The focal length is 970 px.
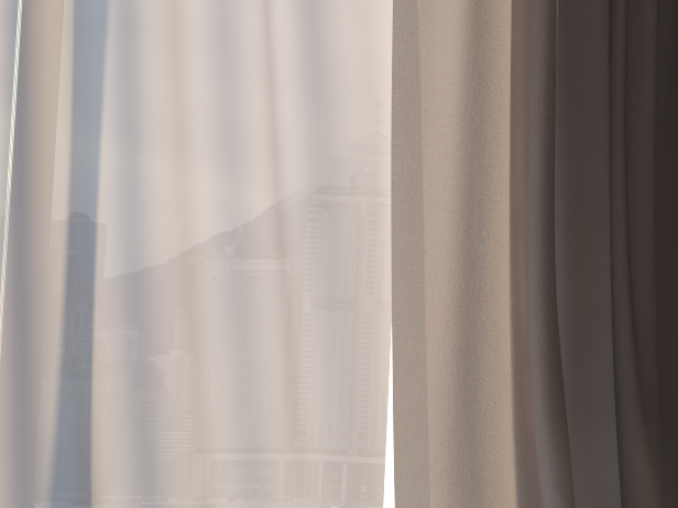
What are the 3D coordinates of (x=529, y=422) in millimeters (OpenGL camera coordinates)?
(378, -333, -1918)

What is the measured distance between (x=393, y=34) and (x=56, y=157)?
2.16ft

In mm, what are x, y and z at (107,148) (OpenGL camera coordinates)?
(-393, 181, -1678)

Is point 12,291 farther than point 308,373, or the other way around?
point 308,373

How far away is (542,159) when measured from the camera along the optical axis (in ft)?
6.01

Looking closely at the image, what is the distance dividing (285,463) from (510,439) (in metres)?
0.42

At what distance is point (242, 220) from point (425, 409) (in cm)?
52

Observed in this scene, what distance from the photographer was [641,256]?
199 cm

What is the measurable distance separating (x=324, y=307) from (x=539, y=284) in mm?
411

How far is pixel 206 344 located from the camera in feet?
5.72

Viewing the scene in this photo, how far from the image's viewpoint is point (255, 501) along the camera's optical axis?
1787 mm

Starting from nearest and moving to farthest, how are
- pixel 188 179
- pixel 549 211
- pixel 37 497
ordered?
1. pixel 37 497
2. pixel 188 179
3. pixel 549 211

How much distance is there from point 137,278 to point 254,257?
0.20 m

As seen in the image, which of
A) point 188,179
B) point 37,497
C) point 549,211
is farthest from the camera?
point 549,211

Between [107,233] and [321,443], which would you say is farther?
[321,443]

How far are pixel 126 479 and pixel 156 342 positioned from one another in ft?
0.82

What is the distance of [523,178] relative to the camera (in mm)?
1876

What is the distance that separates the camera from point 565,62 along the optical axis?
1.95m

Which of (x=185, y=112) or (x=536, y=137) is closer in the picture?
(x=185, y=112)

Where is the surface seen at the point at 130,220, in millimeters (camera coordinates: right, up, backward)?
(-352, 59, -1676)

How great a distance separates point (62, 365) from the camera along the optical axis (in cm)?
158

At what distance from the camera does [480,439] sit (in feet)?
6.07

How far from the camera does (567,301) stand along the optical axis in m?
1.94
